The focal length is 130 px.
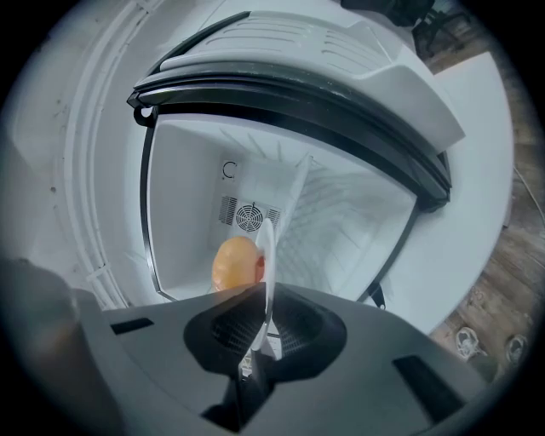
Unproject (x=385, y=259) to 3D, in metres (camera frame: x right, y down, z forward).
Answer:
(0.193, 0.067, 0.166)

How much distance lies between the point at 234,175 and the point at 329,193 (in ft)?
0.883

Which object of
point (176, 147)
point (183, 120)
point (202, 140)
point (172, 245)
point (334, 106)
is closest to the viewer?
point (334, 106)

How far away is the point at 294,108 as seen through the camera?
9.2 centimetres

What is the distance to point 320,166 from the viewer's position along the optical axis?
0.199 m

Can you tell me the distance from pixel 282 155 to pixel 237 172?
0.169m

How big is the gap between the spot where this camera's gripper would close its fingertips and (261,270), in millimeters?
51

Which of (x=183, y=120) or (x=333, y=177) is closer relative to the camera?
(x=183, y=120)

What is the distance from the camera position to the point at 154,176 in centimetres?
16.2

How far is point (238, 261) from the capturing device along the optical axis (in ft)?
0.497

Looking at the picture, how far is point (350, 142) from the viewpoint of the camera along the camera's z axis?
4.24 inches

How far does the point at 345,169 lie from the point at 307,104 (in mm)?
112

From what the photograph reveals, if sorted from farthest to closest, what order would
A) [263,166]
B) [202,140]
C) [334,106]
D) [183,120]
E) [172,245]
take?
[263,166], [172,245], [202,140], [183,120], [334,106]

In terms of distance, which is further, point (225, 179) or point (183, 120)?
point (225, 179)

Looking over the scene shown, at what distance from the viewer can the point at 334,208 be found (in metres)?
0.346

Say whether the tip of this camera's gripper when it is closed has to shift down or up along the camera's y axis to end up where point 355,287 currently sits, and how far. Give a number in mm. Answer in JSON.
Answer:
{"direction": "down", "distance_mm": 78}

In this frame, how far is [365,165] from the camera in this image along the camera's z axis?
0.419 feet

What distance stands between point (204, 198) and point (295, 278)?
1.288ft

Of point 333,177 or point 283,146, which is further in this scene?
point 333,177

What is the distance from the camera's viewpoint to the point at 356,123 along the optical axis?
8.5cm

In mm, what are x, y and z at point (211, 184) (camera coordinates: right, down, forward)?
(-165, -100, 344)

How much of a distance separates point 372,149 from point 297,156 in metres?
0.111

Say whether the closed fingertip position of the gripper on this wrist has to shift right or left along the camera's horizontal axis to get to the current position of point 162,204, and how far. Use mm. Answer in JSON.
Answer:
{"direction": "left", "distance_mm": 191}

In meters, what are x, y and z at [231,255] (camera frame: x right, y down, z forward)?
(-0.047, 0.044, 0.152)

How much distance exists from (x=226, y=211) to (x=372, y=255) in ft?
1.238

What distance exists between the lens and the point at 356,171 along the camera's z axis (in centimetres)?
14.8

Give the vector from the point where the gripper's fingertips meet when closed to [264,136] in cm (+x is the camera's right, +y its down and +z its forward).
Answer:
(0.1, -15.6, 3.7)
